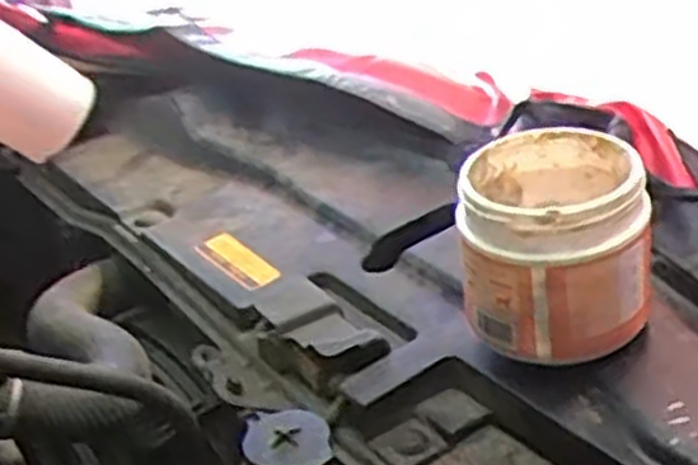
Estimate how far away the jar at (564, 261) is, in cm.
51.0
